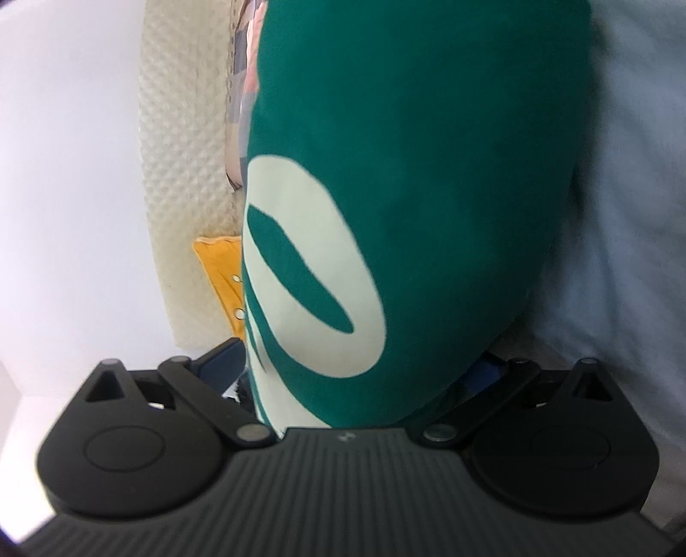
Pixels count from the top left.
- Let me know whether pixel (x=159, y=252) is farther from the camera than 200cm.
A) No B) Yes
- A) No
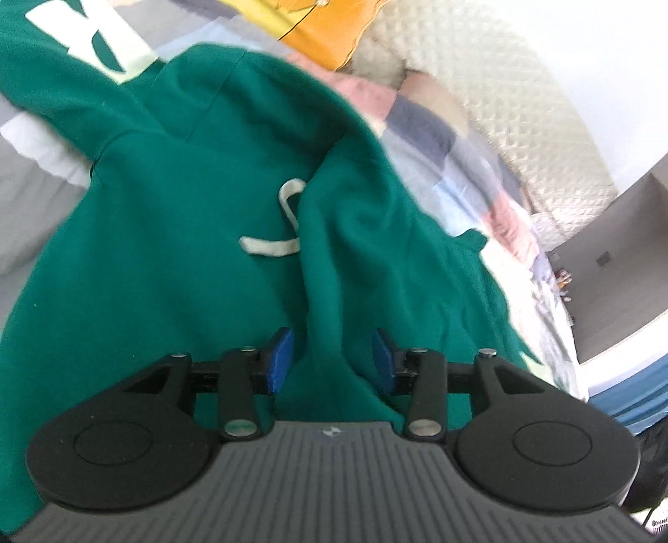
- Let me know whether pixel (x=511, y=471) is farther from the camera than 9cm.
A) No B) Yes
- A) No
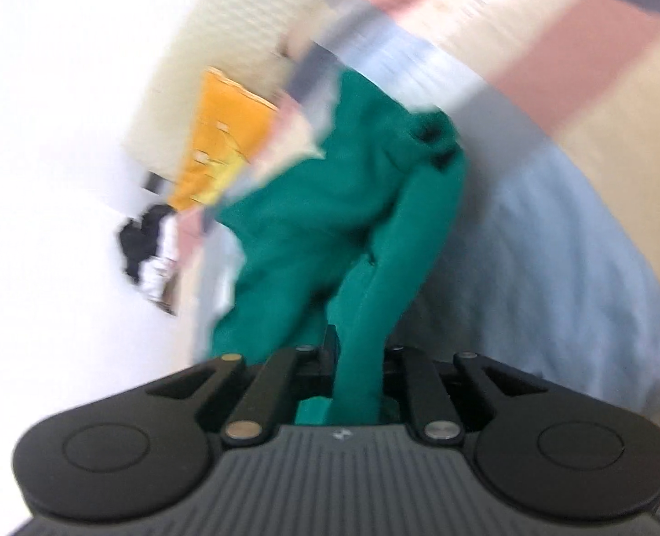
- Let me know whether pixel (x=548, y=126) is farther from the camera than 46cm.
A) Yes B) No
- B) No
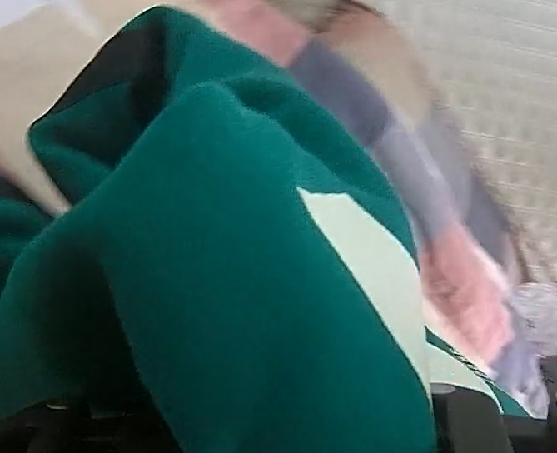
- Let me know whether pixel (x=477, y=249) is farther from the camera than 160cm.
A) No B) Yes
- A) No
